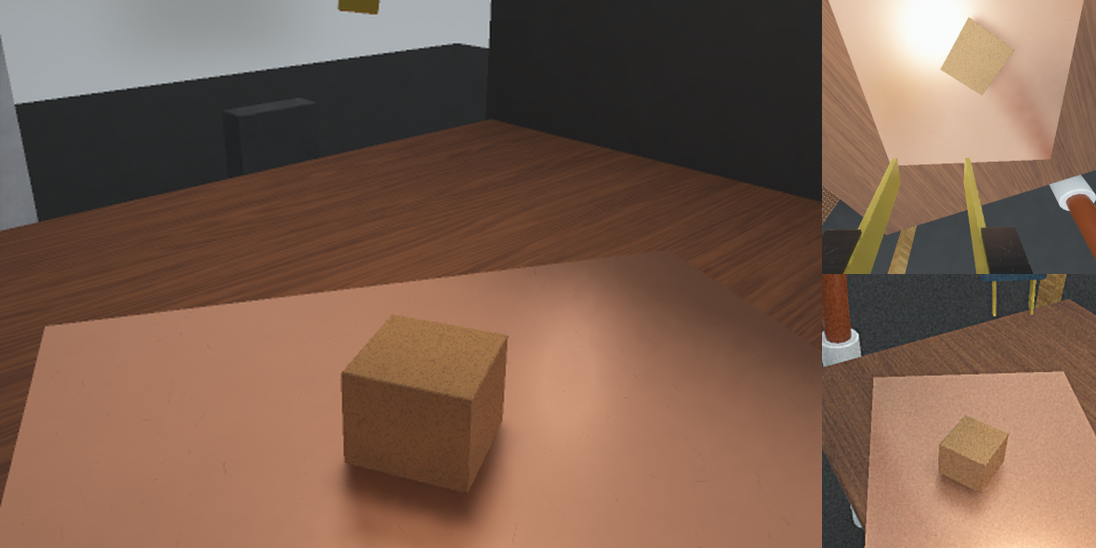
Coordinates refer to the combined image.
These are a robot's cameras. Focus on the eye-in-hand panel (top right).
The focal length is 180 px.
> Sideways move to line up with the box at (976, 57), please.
The sideways correction needed to align the end effector with the box at (976, 57) is 5.8 cm to the right.
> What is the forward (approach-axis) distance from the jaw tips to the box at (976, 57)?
Depth-wise, along the approach, the box at (976, 57) lies in front of the fingers by 19.5 cm.
